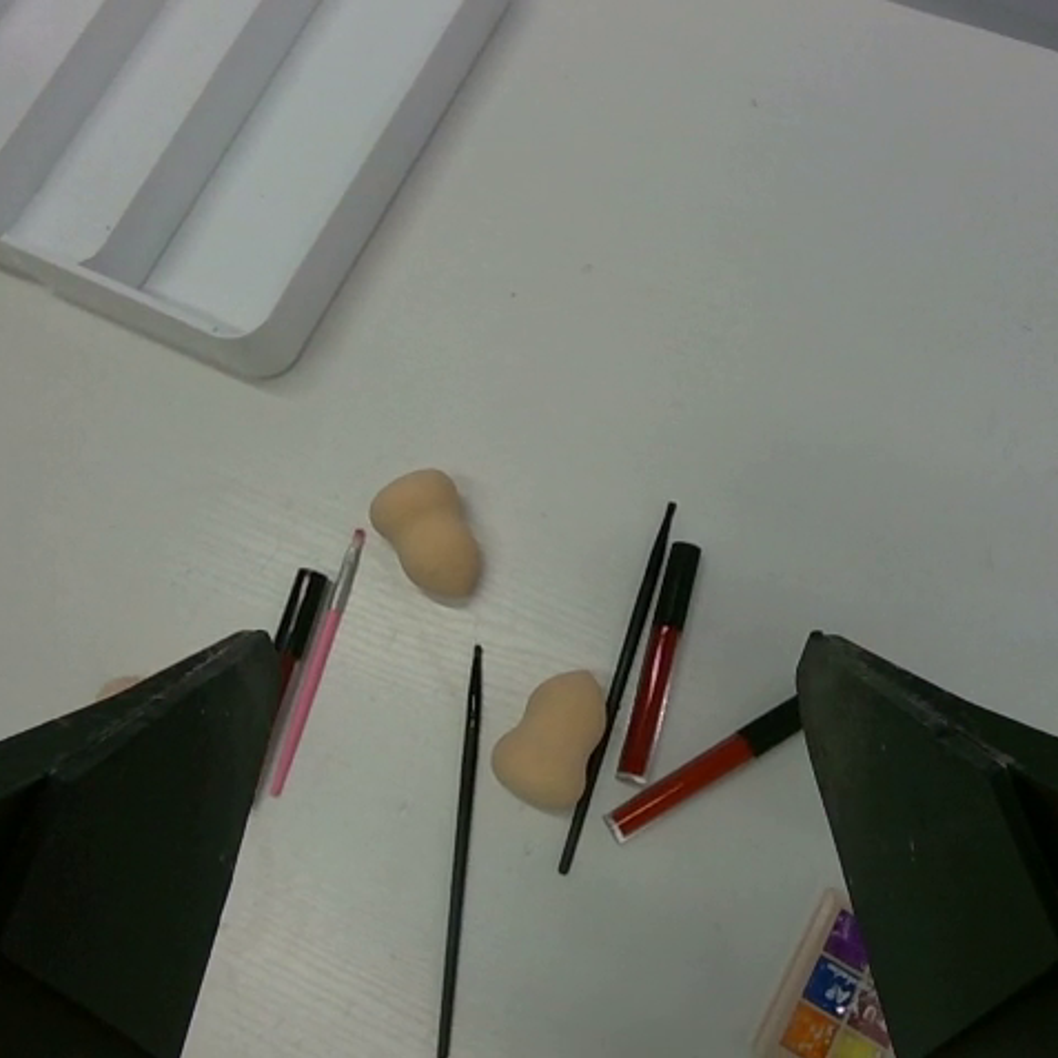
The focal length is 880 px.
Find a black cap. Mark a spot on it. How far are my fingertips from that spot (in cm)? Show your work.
Where the fingertips would meet: pixel (531, 651), depth ≈ 14.9 cm
Black cap: pixel (684, 555), depth ≈ 37.3 cm
Forward = object depth − fingertip depth = 37.3 − 14.9 = 22.4 cm
Right of the fingertips ≈ 6.5 cm
Down from the fingertips ≈ -0.9 cm
Total distance = √(forward² + right² + down²) = √(22.4² + 6.5² + (-0.9)²) = 23.3 cm
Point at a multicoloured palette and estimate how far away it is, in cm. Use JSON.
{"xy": [821, 1019], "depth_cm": 32.8}
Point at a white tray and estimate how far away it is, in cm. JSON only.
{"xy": [187, 165], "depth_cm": 42.4}
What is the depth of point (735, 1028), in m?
0.33
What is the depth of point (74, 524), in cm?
39.5
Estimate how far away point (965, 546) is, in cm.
38.0
